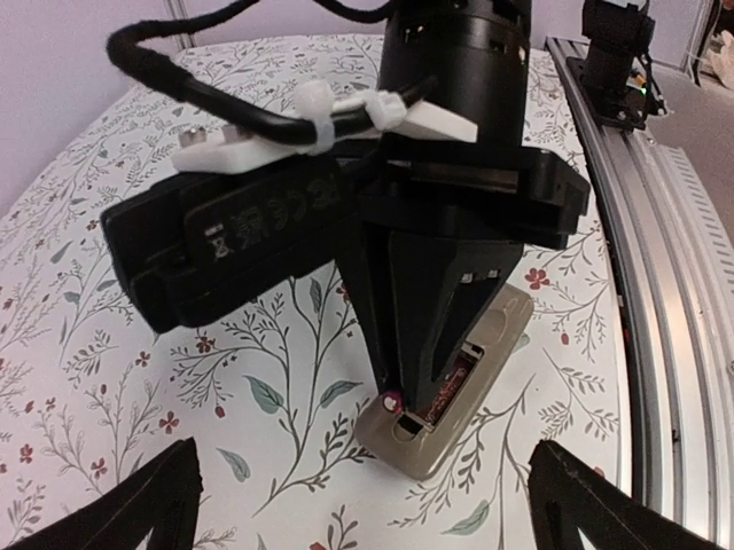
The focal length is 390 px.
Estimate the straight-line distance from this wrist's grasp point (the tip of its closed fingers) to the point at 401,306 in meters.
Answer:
0.054

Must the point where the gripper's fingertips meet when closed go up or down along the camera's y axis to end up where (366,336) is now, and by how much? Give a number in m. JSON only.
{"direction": "up", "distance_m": 0.027}

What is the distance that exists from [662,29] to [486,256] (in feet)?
2.428

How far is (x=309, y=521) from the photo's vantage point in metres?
0.173

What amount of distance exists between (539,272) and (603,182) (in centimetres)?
15.0

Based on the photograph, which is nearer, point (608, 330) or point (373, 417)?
point (373, 417)

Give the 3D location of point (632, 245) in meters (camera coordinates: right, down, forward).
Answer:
(0.216, -0.019, 0.264)

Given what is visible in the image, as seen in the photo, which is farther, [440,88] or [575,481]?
[440,88]

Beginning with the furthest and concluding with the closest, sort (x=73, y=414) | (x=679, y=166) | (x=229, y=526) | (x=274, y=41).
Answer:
(x=274, y=41)
(x=679, y=166)
(x=73, y=414)
(x=229, y=526)

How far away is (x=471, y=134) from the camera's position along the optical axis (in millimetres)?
104

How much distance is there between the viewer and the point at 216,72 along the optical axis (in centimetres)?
54.3

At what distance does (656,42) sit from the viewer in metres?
0.492

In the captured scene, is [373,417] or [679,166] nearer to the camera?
[373,417]

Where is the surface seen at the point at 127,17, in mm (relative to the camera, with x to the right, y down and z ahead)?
(-439, -469, 532)

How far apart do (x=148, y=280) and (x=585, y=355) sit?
9.46 inches

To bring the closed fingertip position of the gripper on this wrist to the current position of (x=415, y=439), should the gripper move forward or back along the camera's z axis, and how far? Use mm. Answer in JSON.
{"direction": "forward", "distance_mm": 85}

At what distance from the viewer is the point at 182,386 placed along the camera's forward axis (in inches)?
8.86

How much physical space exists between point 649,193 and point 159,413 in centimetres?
44.4

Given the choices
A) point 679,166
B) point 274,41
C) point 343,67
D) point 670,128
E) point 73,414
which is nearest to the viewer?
point 73,414

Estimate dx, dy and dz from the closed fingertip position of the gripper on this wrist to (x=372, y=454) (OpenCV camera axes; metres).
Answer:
(0.004, 0.040, 0.086)

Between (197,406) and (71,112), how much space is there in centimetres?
56.8

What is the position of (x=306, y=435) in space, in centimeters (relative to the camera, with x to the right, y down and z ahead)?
(-3.2, 9.2, 20.3)

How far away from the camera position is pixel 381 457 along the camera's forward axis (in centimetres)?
17.7

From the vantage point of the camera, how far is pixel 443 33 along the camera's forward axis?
4.32 inches

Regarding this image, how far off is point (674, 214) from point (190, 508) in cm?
40.3

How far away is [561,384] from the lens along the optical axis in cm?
20.7

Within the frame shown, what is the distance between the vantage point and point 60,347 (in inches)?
9.74
